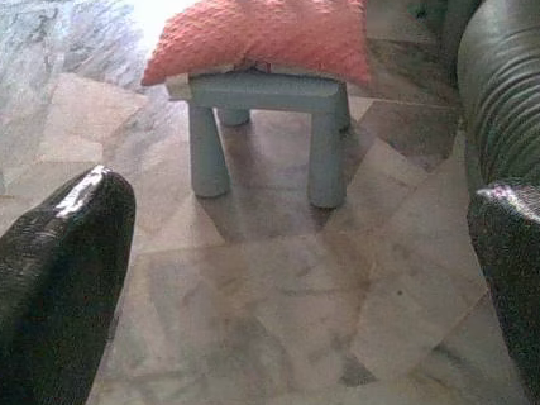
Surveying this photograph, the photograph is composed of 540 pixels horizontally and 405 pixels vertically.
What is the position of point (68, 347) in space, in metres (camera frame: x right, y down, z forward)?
(-0.029, 0.021, 0.074)

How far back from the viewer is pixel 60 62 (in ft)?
5.312

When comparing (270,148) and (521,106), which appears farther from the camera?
(270,148)

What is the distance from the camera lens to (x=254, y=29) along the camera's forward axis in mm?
927

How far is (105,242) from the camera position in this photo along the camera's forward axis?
8.5 cm

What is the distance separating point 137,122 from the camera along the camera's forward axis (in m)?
1.391

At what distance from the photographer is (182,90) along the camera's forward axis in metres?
0.966

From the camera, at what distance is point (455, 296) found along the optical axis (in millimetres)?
983

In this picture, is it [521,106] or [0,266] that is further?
[521,106]

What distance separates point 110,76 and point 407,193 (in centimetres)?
95.8

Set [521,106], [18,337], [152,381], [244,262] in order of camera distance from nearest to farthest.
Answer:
[18,337], [521,106], [152,381], [244,262]

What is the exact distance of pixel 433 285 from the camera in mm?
1001

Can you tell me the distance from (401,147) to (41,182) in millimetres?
891

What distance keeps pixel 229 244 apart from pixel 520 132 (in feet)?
2.024

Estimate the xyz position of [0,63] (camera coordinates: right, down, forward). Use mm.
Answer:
(-880, -452, 1635)

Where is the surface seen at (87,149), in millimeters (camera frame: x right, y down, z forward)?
(-473, -137, 1321)

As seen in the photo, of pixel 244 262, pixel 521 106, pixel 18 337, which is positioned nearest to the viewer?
pixel 18 337

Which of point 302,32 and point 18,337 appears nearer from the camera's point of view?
point 18,337

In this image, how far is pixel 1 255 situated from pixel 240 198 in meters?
1.112

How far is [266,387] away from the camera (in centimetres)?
89.1

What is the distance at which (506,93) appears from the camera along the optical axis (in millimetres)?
719

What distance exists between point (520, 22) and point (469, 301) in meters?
0.503

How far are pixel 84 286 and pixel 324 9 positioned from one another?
3.217 ft
